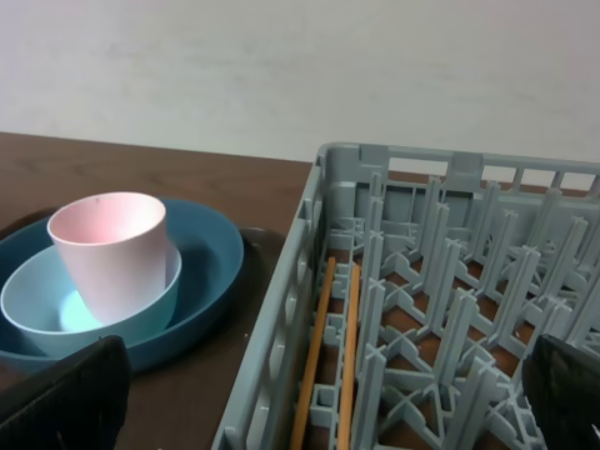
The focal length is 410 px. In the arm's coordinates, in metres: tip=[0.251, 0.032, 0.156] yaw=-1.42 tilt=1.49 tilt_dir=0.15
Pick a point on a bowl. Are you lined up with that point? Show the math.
Bowl: at (43, 306)
Spot straight below the gripper: below the image
Gap right in the image ≈ -0.210 m
Gap up in the image ≈ 0.168 m
Image right, in the arm's axes = (cos(yaw), sin(yaw)) = (cos(-1.42), sin(-1.42)) = (0.150, -0.989)
Image up, in the arm's axes = (-sin(yaw), cos(yaw)) = (0.989, 0.150)
Move = gap right × image right + gap up × image up = -0.210 × (0.150, -0.989) + 0.168 × (0.989, 0.150) = (0.135, 0.233) m
Goal = tip + move = (0.251, 0.032) + (0.135, 0.233) = (0.386, 0.265) m
Length of the move = √(0.135² + 0.233²) = 0.269 m
Lined up (within 0.02 m)? 0.269 ≥ 0.02, so no
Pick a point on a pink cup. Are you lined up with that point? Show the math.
Pink cup: at (106, 230)
Spot straight below the gripper: below the image
Gap right in the image ≈ -0.167 m
Gap up in the image ≈ 0.205 m
Image right, in the arm's axes = (cos(yaw), sin(yaw)) = (cos(-1.42), sin(-1.42)) = (0.150, -0.989)
Image up, in the arm's axes = (-sin(yaw), cos(yaw)) = (0.989, 0.150)
Move = gap right × image right + gap up × image up = -0.167 × (0.150, -0.989) + 0.205 × (0.989, 0.150) = (0.178, 0.196) m
Goal = tip + move = (0.251, 0.032) + (0.178, 0.196) = (0.429, 0.228) m
Length of the move = √(0.178² + 0.196²) = 0.265 m
Lined up (within 0.02 m)? 0.265 ≥ 0.02, so no
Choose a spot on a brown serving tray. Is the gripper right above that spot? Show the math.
Brown serving tray: at (179, 394)
Spot straight below the gripper: below the image
Gap right in the image ≈ -0.094 m
Gap up in the image ≈ 0.113 m
Image right, in the arm's axes = (cos(yaw), sin(yaw)) = (cos(-1.42), sin(-1.42)) = (0.150, -0.989)
Image up, in the arm's axes = (-sin(yaw), cos(yaw)) = (0.989, 0.150)
Move = gap right × image right + gap up × image up = -0.094 × (0.150, -0.989) + 0.113 × (0.989, 0.150) = (0.098, 0.110) m
Goal = tip + move = (0.251, 0.032) + (0.098, 0.110) = (0.349, 0.142) m
Length of the move = √(0.098² + 0.110²) = 0.147 m
Lined up (within 0.02 m)? 0.147 ≥ 0.02, so no
